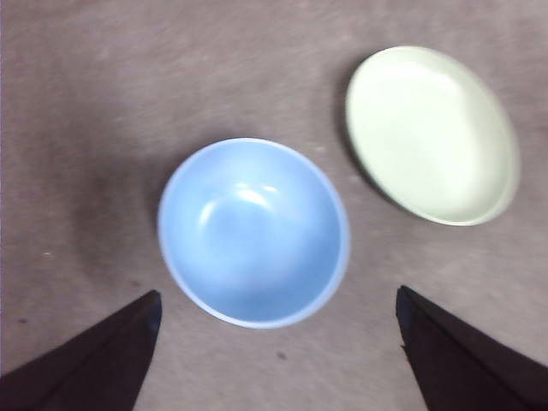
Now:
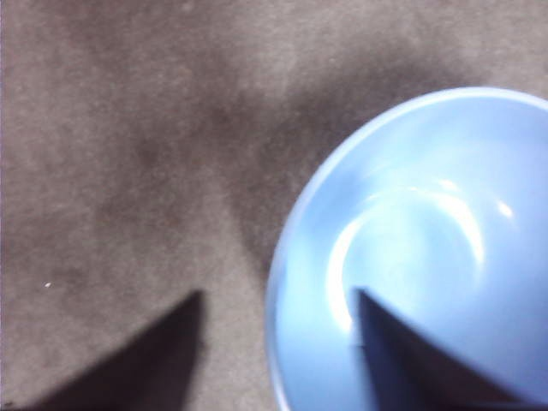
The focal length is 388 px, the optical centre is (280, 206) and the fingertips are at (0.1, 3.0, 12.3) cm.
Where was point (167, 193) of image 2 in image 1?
[111, 205]
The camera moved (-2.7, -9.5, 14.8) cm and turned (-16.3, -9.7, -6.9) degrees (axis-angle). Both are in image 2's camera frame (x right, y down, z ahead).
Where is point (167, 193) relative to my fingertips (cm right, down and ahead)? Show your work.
Same point in image 1: (111, 205)
Lens distortion: small
Without the rotation = (111, 205) rotated by (16.3, 9.7, 6.9) degrees = (187, 78)
Shift in y = 78 − 193 = -115 px
Pixels from centre = 78 − 206 = -128 px
Depth = (focal length × move down − pixels from centre × move ahead) / shift = (388 × (-9.5) − (-128) × 14.8) / (-115) = (-3686 − (-1894.4)) / (-115) = -1791.6 / (-115) = 15.6 cm
Right of the camera = (x − centre x) × depth / focal length = (167 − 280) × 15.6 / 388 = -4.5 cm
Down from the camera = (y − centre y) × depth / focal length = (193 − 206) × 15.6 / 388 = -0.5 cm
Offset = (right, down, depth) − fingertips = (-4.5, -0.5, 15.6) − (0.1, 3.0, 12.3) = (-4.6, -3.5, 3.3) cm
Is that point where the fingertips would close? no
